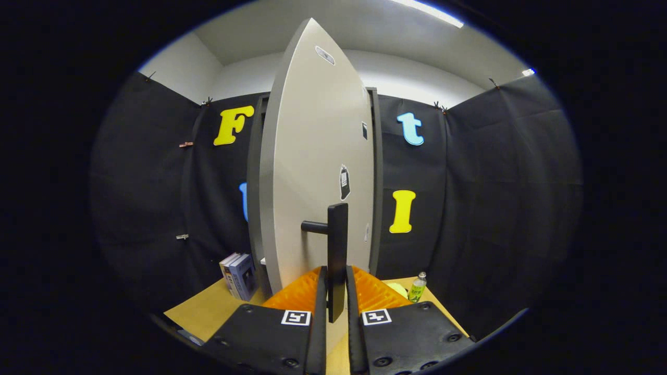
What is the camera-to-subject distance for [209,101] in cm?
88.3

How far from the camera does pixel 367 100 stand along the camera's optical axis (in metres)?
0.40

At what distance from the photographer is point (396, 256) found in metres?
1.06

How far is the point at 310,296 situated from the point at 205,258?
1268mm

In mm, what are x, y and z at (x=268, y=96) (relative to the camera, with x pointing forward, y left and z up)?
(435, 222, 363)

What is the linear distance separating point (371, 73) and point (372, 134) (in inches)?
45.19

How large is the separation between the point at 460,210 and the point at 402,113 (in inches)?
34.16

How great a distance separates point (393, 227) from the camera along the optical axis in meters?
1.04

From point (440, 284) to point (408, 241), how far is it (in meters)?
0.51

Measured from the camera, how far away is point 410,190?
3.417ft

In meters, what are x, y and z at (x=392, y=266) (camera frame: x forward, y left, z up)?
(1.059, -0.389, -0.586)

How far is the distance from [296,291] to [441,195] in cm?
122.5

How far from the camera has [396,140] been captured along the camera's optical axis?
1.02 meters

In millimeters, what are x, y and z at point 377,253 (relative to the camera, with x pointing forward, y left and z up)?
(454, -115, -194)

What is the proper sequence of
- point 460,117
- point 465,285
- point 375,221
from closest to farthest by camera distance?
point 375,221, point 465,285, point 460,117

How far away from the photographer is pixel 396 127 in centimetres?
101.9

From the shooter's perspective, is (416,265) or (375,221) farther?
(416,265)

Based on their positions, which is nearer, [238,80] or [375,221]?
[375,221]

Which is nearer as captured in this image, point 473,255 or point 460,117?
point 473,255

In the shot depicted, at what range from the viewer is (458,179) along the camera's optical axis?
0.95 metres

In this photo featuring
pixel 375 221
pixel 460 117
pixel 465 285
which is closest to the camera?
pixel 375 221

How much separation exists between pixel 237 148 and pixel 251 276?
2.797ft

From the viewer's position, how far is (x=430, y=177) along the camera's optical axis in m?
1.05
